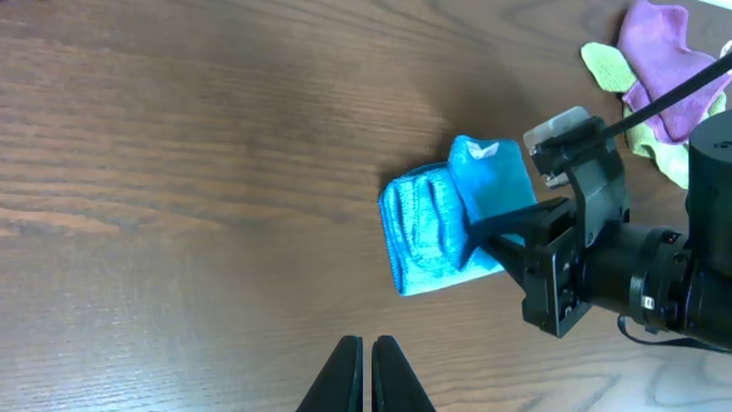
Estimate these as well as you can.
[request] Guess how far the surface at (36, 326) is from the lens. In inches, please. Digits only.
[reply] 10
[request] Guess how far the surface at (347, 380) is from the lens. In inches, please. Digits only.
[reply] 3
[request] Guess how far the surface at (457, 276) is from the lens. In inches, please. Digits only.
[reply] 14
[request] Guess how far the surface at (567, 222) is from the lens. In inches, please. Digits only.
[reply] 11
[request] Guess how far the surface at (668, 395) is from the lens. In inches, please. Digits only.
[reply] 18
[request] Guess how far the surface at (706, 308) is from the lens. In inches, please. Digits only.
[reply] 8
